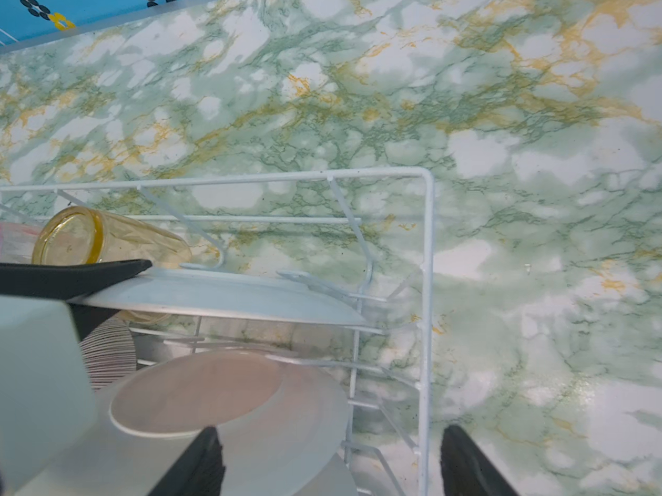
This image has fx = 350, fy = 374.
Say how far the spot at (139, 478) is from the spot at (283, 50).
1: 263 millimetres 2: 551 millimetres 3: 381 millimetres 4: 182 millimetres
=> 3
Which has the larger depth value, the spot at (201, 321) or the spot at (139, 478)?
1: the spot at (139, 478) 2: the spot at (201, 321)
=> 2
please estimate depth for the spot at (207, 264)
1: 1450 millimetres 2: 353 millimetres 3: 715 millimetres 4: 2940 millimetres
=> 2
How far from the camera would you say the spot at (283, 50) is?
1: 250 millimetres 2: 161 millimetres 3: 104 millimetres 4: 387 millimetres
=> 4
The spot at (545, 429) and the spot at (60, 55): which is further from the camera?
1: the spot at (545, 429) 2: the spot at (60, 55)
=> 2
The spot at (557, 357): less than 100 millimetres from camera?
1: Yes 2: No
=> 2
